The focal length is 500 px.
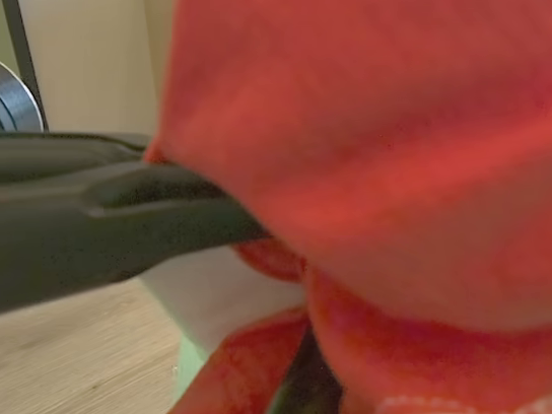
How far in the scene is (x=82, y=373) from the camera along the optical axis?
0.801 m

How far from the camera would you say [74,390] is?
2.545 ft

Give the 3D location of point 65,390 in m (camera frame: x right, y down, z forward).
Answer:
(-0.296, 0.263, 0.777)

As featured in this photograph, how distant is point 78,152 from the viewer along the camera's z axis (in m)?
0.100

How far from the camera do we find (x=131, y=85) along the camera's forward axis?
60.65 inches

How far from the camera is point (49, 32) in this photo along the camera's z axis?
4.685 ft

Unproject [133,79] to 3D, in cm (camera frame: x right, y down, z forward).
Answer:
(-40.0, -36.4, 153.6)

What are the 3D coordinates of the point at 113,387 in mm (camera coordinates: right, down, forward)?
(-230, 261, 773)

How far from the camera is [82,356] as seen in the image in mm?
837

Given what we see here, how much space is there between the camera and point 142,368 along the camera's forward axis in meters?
0.803

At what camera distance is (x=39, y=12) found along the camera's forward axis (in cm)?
139.3

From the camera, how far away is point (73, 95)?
1507 millimetres
